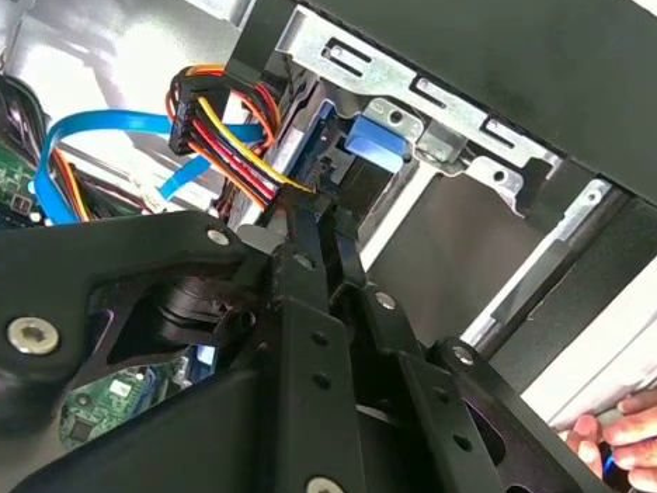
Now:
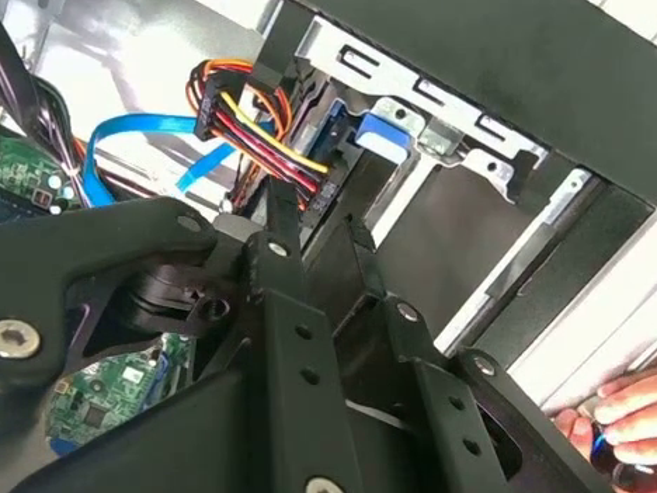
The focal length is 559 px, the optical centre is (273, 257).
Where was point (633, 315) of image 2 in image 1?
[647, 329]
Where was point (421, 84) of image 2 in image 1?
[419, 83]
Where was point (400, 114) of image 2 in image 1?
[396, 117]
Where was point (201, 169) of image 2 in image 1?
[188, 173]
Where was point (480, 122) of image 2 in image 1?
[486, 126]
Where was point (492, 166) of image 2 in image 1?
[498, 175]
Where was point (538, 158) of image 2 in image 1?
[551, 166]
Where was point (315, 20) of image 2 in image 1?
[297, 9]
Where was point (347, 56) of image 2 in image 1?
[334, 51]
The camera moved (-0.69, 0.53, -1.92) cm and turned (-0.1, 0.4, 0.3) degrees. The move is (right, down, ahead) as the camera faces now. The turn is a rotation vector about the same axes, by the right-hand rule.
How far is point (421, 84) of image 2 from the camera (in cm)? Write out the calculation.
In image 1: (419, 83)
Lens distortion: small
Corrected for the turn = (419, 83) rotated by (0.1, -0.4, -0.3) degrees = (414, 81)
Disparity in x = 414 − 421 = -7 px, too small to triangulate
Estimated depth ≈ 16.1 cm
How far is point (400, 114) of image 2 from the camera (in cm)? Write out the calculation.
In image 1: (396, 117)
Lens distortion: small
Corrected for the turn = (396, 117) rotated by (0.1, -0.4, -0.3) degrees = (391, 116)
Disparity in x = 391 − 400 = -9 px, too small to triangulate
Estimated depth ≈ 17.7 cm
